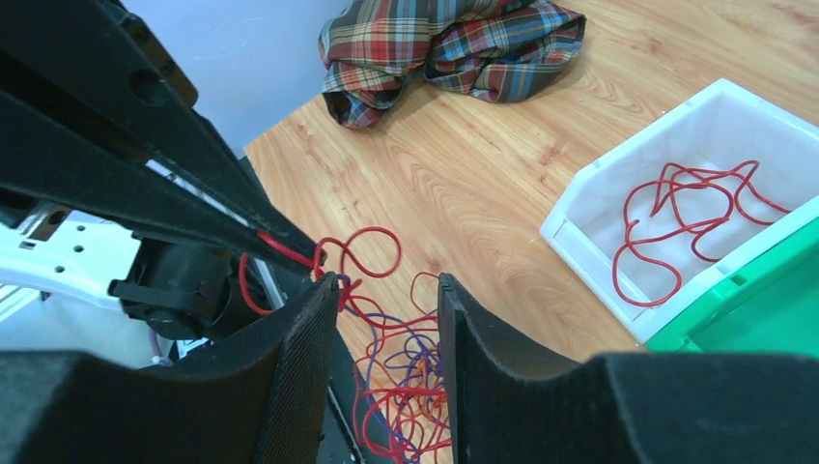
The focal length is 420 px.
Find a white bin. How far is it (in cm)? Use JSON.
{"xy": [726, 128], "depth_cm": 33.5}
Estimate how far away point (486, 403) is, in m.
0.061
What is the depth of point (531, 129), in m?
0.458
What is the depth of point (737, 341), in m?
0.302
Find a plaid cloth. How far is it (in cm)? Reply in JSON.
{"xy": [490, 48], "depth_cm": 46.4}
